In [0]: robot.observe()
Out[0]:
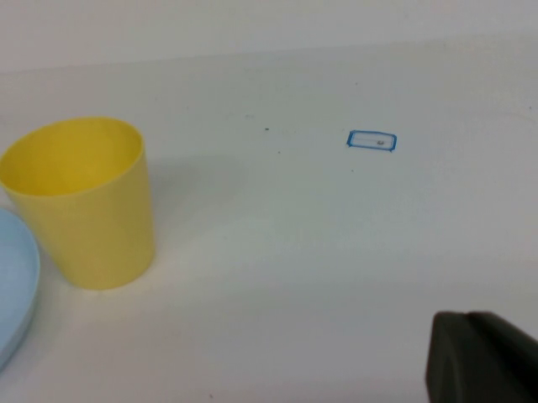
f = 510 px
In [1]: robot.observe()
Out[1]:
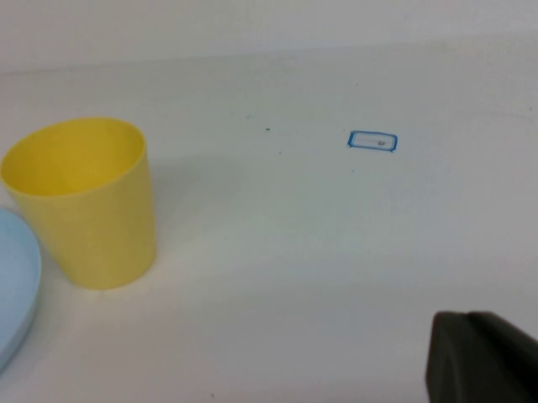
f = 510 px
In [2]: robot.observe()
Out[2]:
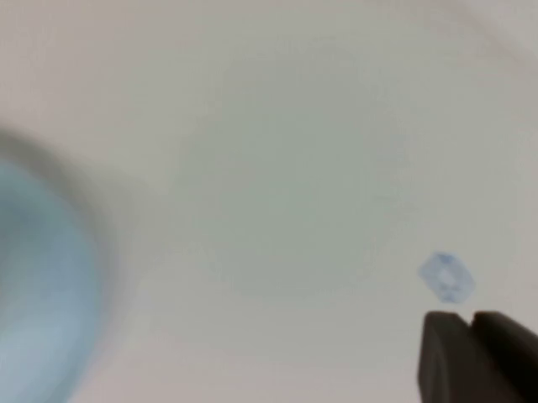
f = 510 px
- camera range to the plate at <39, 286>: 0.32m
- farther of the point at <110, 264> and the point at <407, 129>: The point at <407, 129>
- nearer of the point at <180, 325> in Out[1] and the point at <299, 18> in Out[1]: The point at <180, 325> in Out[1]
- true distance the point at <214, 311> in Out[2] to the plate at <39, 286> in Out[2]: 0.12m
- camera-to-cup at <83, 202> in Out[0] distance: 0.27m
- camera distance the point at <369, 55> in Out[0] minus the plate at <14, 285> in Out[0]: 0.21m
